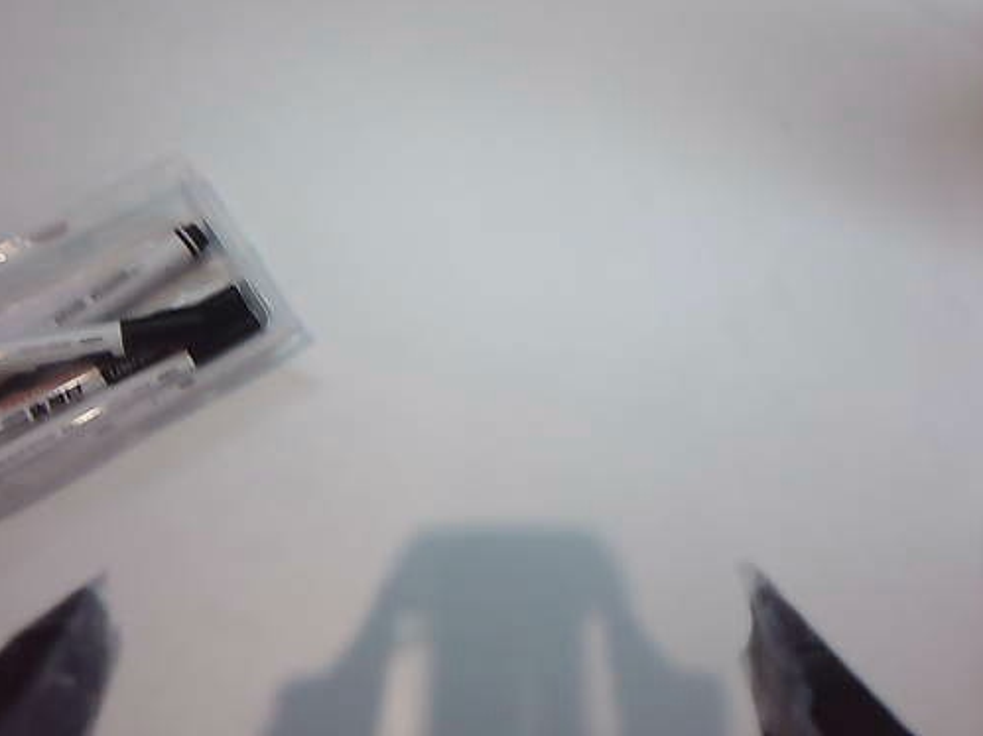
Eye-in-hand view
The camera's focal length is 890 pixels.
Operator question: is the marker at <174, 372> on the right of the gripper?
no

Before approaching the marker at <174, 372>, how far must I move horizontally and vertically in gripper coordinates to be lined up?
left by 13.7 centimetres, down by 15.7 centimetres

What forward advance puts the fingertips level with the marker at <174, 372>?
23.4 centimetres

